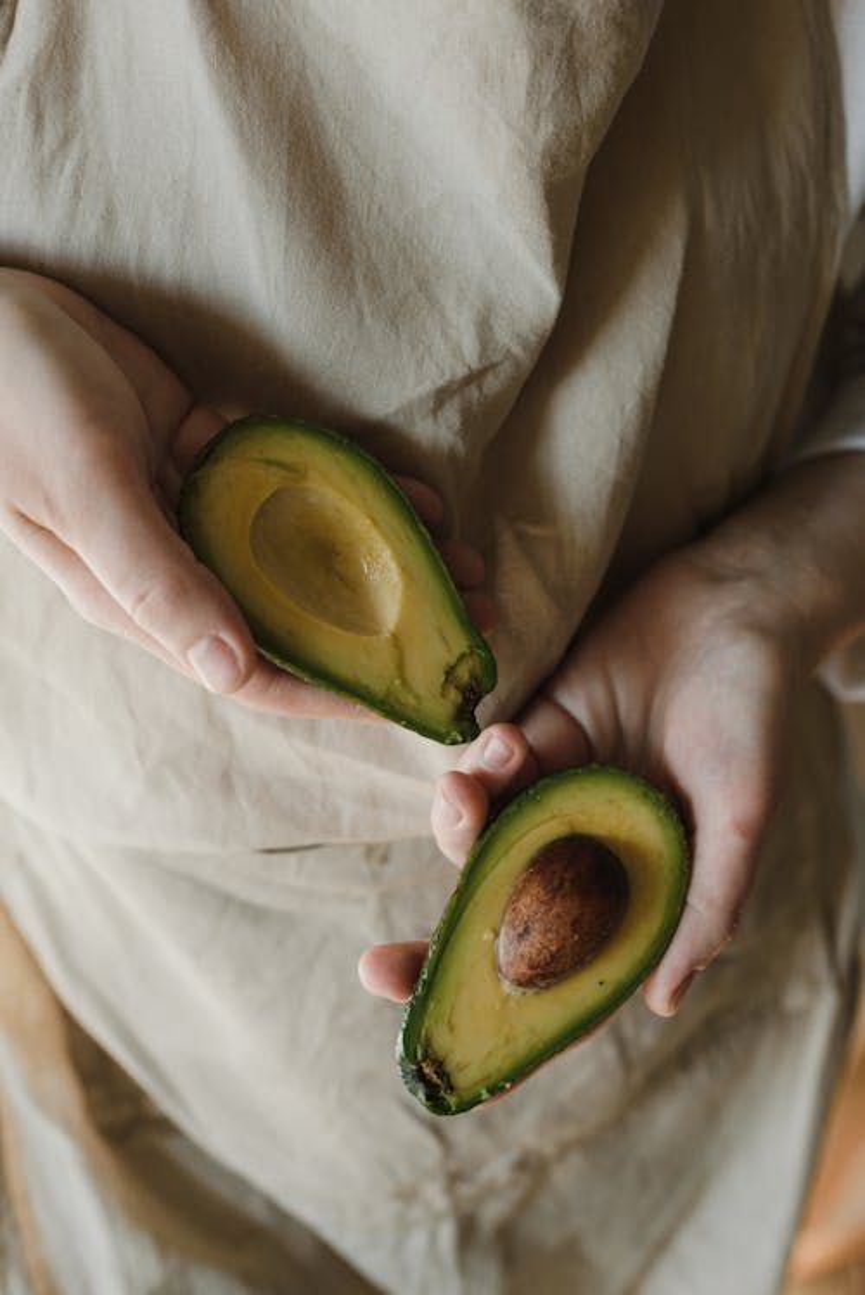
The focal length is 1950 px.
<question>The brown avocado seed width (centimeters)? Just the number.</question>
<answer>3.0</answer>
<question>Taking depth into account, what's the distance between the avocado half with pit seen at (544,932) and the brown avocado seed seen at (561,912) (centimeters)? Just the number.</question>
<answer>0.8</answer>
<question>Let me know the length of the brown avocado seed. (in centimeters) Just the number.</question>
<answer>4.7</answer>
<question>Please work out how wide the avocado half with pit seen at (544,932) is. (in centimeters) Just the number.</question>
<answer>5.8</answer>
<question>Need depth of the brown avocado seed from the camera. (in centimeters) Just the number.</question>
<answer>54.1</answer>
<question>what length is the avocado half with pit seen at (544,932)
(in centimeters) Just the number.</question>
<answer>11.1</answer>
